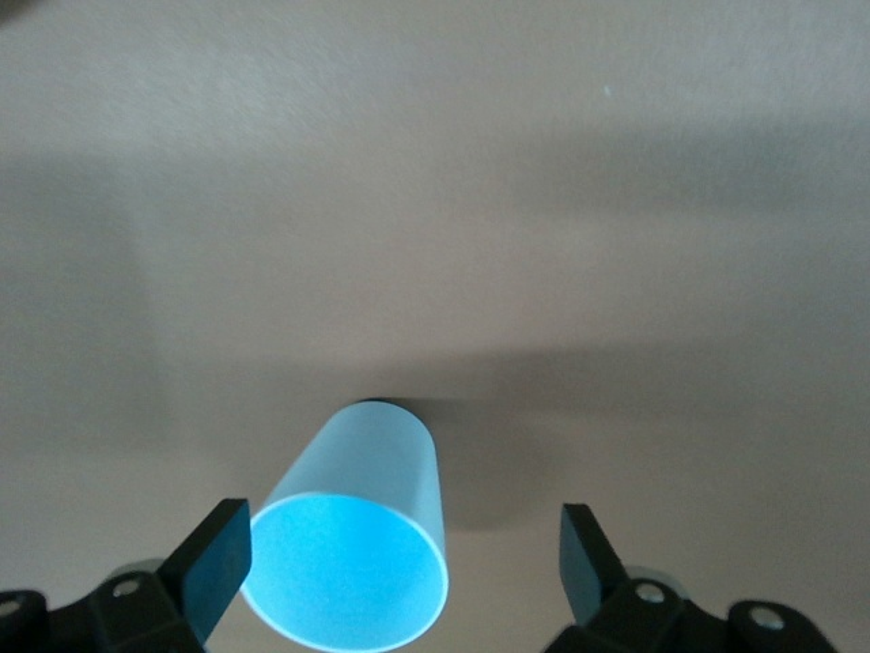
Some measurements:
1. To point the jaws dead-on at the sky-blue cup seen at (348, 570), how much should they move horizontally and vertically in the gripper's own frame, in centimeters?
2.9 cm to the left, 4.6 cm down
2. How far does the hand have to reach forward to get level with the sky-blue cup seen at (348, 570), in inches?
2.3 in
